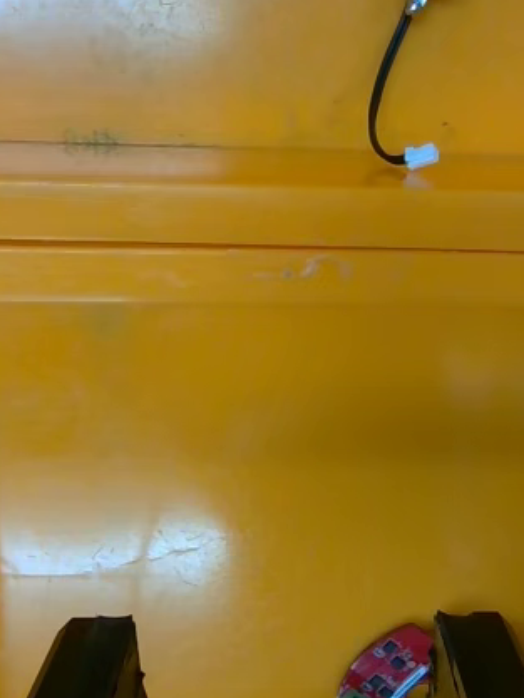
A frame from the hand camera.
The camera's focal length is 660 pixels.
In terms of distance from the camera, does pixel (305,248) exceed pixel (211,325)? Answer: no
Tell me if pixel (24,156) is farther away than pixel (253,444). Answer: no
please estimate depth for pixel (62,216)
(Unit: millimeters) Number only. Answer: 163
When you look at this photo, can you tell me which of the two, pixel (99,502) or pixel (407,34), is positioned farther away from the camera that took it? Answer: pixel (99,502)
